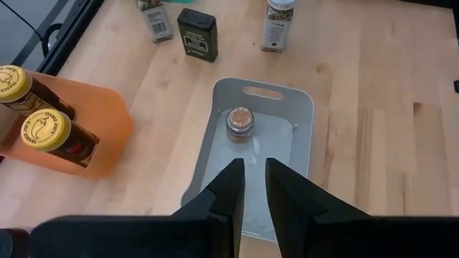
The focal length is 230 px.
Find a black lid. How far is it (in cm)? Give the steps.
Location: (193, 18)
Edges: (179, 14), (213, 24)
Size in the image = √((213 − 179)² + (24 − 14)²) = 35 px
True size ≈ 5.7 cm
Depth = focal length × true size / size in the image = 230 × 5.7 / 35 = 37.5 cm
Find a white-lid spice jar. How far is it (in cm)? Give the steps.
Location: (271, 40)
Edges: (265, 23), (289, 26)
Size in the image = √((289 − 265)² + (26 − 23)²) = 24 px
True size ≈ 4.0 cm
Depth = focal length × true size / size in the image = 230 × 4.0 / 24 = 38.3 cm
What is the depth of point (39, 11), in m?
1.571
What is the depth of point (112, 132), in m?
0.324
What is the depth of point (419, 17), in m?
0.471
